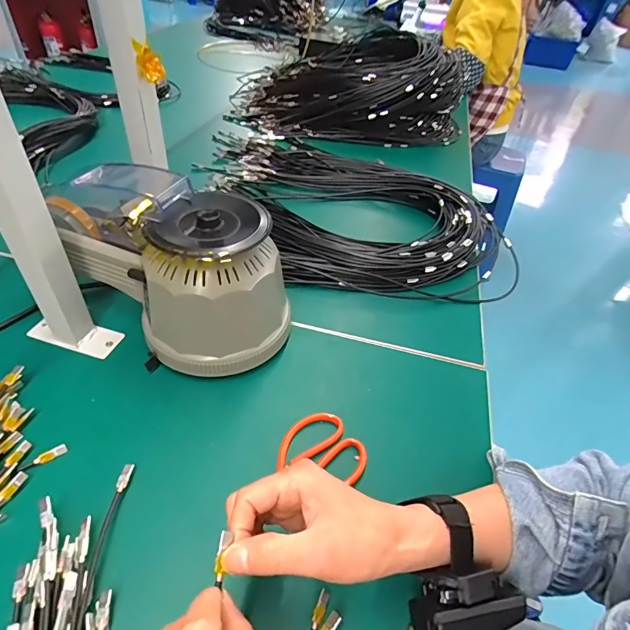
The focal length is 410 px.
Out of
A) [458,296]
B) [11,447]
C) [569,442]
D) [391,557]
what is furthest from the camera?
[569,442]

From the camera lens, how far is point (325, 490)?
0.249m

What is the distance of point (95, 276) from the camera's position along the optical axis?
44.9 centimetres

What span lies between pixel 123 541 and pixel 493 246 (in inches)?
23.21

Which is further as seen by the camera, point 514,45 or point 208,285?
point 514,45

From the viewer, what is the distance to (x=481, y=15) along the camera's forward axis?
1258 mm

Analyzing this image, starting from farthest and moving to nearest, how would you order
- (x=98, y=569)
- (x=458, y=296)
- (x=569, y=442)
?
(x=569, y=442) > (x=458, y=296) > (x=98, y=569)

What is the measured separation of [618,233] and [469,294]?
218.7 cm

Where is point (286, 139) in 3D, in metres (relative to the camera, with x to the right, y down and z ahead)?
(-0.065, -0.405, 0.945)

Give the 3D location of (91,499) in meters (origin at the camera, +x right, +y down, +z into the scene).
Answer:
(-0.180, 0.149, 0.331)

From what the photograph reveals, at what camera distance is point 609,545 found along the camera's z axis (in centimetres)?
29.4

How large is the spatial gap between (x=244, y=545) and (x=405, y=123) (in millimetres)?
985

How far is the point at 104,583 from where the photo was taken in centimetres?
29.2

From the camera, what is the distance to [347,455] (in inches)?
15.20

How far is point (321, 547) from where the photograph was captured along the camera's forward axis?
0.225 m

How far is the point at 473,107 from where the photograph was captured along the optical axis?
1433 mm

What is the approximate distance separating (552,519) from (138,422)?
1.155 feet

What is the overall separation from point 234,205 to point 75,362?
0.777 feet

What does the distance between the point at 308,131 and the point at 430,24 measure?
51.28 inches

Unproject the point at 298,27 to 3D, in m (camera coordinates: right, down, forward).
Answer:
(-0.074, -1.312, 1.873)

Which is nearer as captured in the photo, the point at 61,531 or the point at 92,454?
the point at 61,531

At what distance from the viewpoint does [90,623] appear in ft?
0.891

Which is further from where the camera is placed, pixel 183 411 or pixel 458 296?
pixel 458 296
